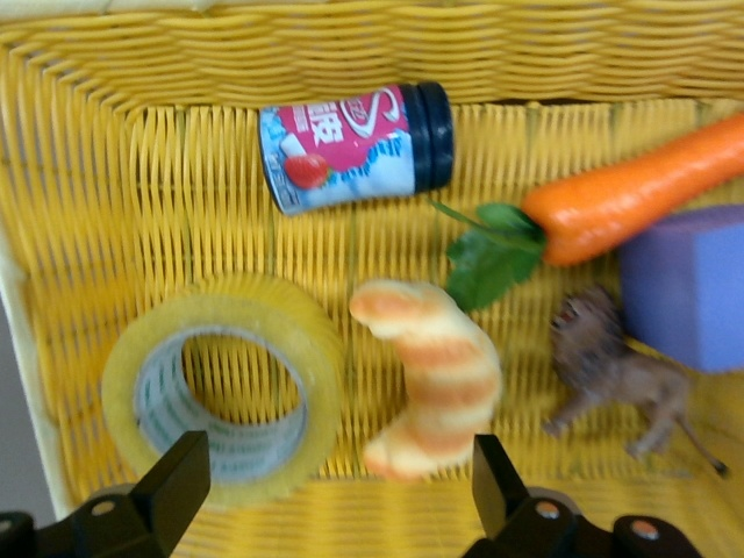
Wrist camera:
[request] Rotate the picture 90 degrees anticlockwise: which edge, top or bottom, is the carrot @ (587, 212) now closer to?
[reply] top
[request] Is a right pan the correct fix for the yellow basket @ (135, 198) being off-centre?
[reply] no
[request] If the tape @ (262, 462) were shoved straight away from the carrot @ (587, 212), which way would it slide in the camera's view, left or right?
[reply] left
